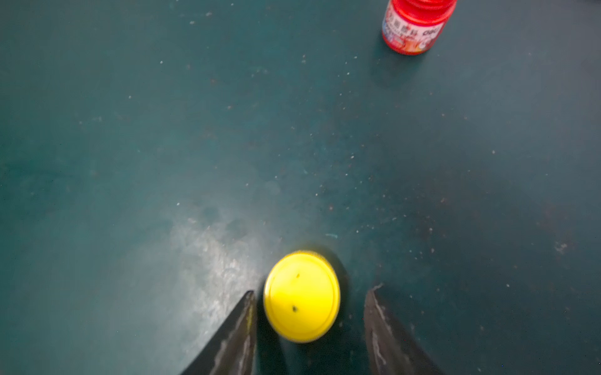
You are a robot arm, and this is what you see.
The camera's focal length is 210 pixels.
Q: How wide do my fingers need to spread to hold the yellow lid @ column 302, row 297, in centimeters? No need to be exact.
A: I'd put it at 3 centimeters.
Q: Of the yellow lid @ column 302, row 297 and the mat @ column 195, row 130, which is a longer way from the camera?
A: The mat is further.
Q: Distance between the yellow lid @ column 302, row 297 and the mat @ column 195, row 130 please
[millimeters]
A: Around 103 millimeters.
